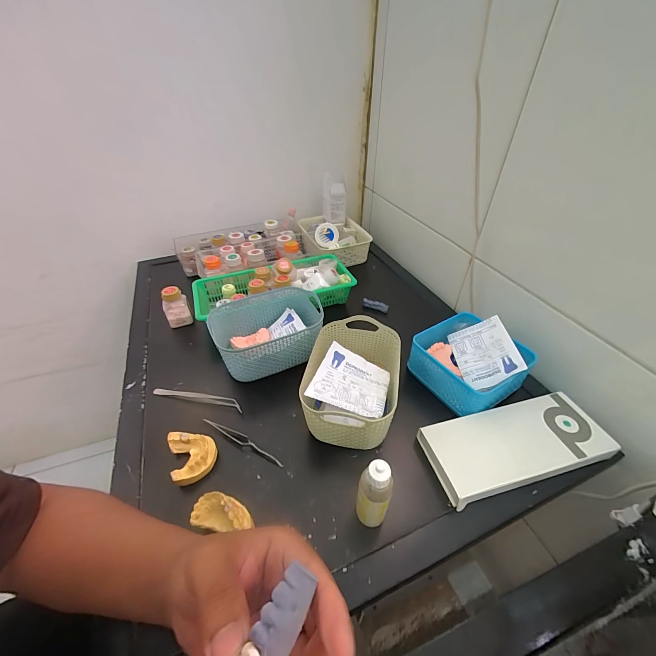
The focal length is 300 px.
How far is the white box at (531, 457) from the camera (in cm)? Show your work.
Edge pixels: (436, 478), (595, 422)
Physical span across the line of sight ≈ 21.0 cm
Span in pixels = √((595 - 436)² + (478 - 422)²) = 169 px
Depth = focal length × physical span / span in pixels = 300 × 21.0 / 169 = 37.3 cm
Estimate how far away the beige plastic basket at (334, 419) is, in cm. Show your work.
Edge pixels: (355, 315), (355, 449)
Physical span across the line of sight ≈ 18.6 cm
Span in pixels = 449 - 315 = 134 px
Depth = focal length × physical span / span in pixels = 300 × 18.6 / 134 = 41.6 cm
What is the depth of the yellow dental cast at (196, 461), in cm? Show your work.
Edge pixels: (185, 432), (185, 486)
Physical span across the line of sight ≈ 6.7 cm
Span in pixels = 486 - 432 = 54 px
Depth = focal length × physical span / span in pixels = 300 × 6.7 / 54 = 37.2 cm
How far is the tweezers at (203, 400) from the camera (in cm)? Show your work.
Edge pixels: (154, 389), (240, 407)
Physical span across the line of sight ≈ 13.0 cm
Span in pixels = √((240 - 154)² + (407 - 389)²) = 88 px
Depth = focal length × physical span / span in pixels = 300 × 13.0 / 88 = 44.3 cm
